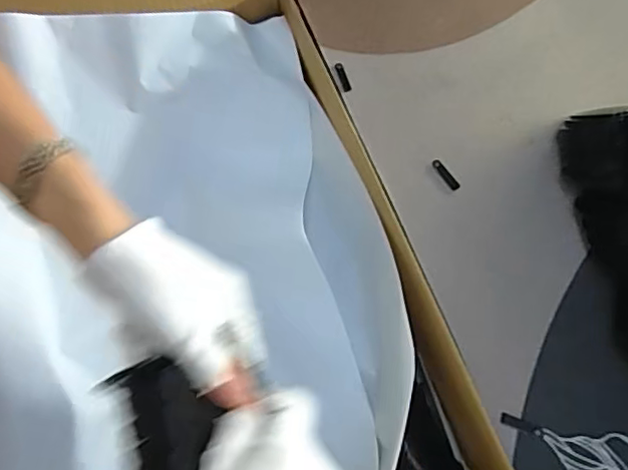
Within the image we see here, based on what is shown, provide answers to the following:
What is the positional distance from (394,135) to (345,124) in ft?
0.124

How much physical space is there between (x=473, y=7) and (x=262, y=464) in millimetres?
377

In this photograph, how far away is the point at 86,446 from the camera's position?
1.280 feet

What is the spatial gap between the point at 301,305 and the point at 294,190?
0.299 ft

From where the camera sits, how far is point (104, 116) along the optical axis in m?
0.478

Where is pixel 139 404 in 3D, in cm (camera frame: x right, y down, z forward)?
(-9.8, 9.3, 33.4)

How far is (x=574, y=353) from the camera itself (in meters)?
0.398

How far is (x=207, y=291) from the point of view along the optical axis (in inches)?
13.41

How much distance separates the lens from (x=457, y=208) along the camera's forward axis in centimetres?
42.9

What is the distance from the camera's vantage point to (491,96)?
17.61 inches

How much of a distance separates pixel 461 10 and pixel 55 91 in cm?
33.7

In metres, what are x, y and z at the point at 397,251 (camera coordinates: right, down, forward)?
(0.057, 0.009, 0.418)

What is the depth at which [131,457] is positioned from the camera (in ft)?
1.081

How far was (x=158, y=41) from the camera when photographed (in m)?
0.472

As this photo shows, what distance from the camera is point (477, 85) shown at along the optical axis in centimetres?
45.1

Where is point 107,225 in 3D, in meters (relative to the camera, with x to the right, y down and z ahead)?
(-0.115, -0.006, 0.321)

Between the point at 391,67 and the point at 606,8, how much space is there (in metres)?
0.181

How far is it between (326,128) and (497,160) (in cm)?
13.7
